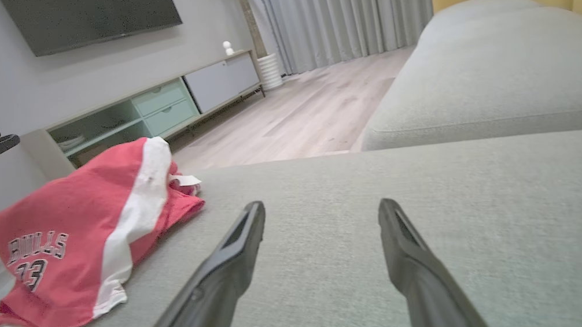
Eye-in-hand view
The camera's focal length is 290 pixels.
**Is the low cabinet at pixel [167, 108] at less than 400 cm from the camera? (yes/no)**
Yes

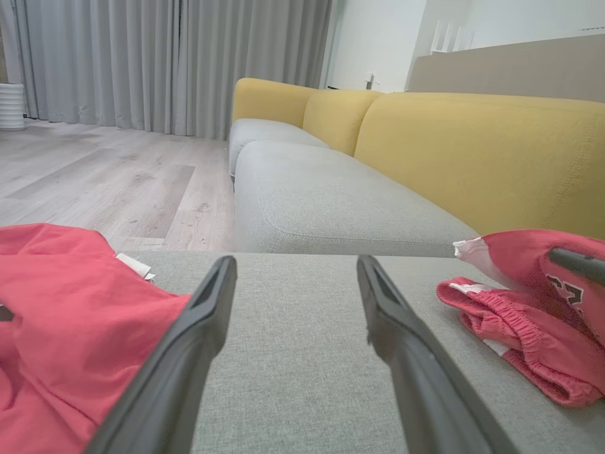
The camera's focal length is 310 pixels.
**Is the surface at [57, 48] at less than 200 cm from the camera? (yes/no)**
No

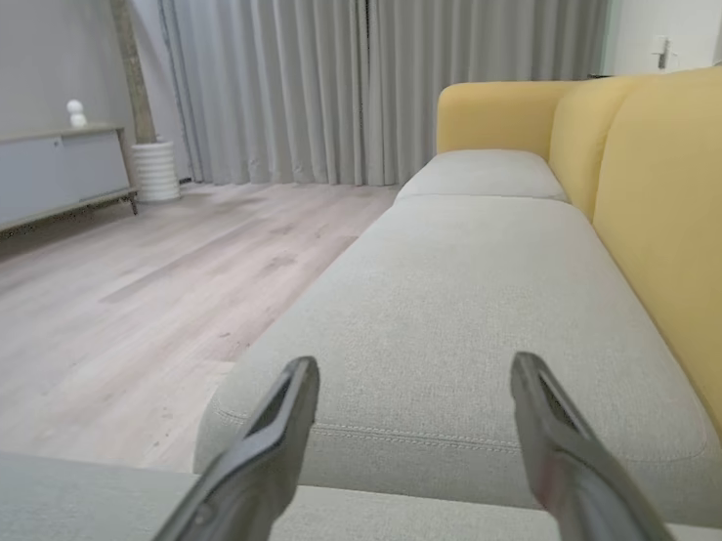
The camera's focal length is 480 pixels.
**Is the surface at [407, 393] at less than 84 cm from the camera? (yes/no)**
Yes

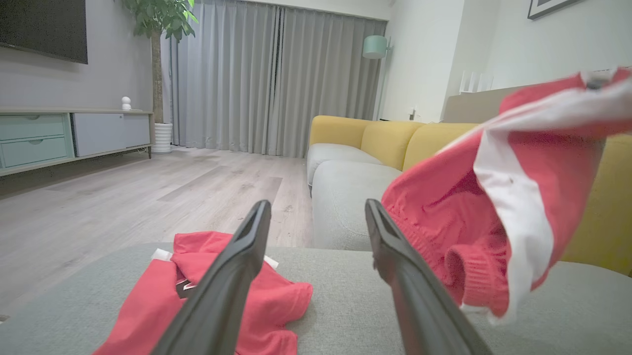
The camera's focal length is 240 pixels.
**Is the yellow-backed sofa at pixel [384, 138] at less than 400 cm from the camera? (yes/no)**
Yes

